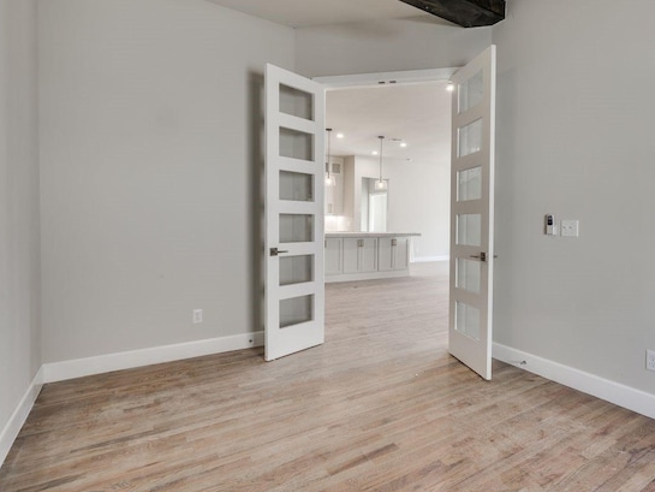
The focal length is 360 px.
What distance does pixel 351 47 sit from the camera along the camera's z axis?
3346mm

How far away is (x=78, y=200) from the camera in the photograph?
277cm

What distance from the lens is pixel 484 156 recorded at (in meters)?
2.60

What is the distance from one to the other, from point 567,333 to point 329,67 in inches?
119

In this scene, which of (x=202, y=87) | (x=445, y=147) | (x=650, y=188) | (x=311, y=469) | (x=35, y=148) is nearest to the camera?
(x=311, y=469)

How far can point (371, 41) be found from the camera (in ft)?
10.8

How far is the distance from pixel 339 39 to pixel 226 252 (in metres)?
2.25

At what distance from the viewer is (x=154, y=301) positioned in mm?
3058

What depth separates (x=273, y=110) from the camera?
3.04 meters

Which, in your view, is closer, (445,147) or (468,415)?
(468,415)

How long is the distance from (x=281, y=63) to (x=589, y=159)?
9.02 feet

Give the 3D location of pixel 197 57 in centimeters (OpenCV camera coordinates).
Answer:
(-109, -161, 310)

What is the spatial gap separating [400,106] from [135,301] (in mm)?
4635

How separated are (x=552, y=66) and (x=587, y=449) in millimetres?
2533

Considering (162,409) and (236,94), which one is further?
(236,94)

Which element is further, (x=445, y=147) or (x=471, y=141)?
(x=445, y=147)

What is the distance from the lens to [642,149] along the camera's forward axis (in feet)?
6.99

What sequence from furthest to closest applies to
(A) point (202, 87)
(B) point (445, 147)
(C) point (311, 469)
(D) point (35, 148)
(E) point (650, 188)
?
(B) point (445, 147) > (A) point (202, 87) > (D) point (35, 148) > (E) point (650, 188) > (C) point (311, 469)

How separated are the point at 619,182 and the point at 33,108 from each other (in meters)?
3.89

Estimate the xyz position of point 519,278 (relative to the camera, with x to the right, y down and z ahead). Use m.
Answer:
(1.58, 0.26, 2.91)

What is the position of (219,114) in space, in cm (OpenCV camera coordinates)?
(-94, -116, 322)

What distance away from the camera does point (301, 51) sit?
11.5 feet

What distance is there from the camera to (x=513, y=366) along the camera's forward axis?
2969 millimetres
